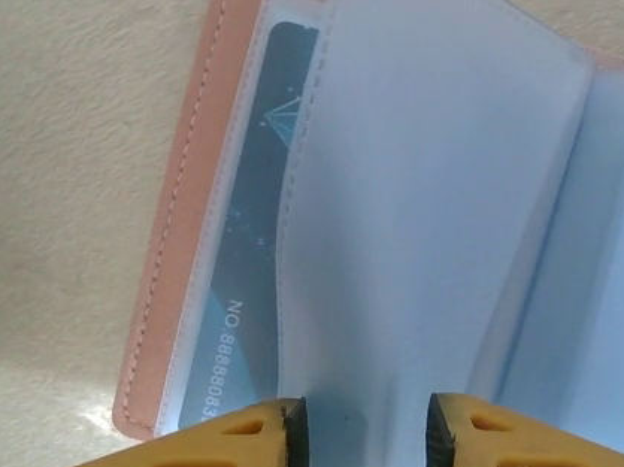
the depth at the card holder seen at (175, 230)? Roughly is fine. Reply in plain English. Relative to the camera, the card holder seen at (175, 230) sits at a depth of 13 cm.
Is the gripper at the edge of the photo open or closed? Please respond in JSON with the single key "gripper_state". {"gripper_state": "open"}
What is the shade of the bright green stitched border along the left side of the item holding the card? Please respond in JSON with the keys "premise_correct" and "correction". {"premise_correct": false, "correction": "The stitched border is not green; it is a pinkish-brown colour."}
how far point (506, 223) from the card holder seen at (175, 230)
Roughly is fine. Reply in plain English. In the real scene, point (506, 223) and the card holder seen at (175, 230) are separated by 7 cm, point to point.
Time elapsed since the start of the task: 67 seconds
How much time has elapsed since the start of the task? 67 seconds
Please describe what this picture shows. The picture shows an open holder with a pinkish-brown stitched edge and translucent sleeves, one of which contains a blue card, lying on a pale beige surface with two yellow and black gripper fingers in the foreground.
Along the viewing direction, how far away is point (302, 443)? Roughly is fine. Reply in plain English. The distance between the camera and point (302, 443) comes out to 9 cm.
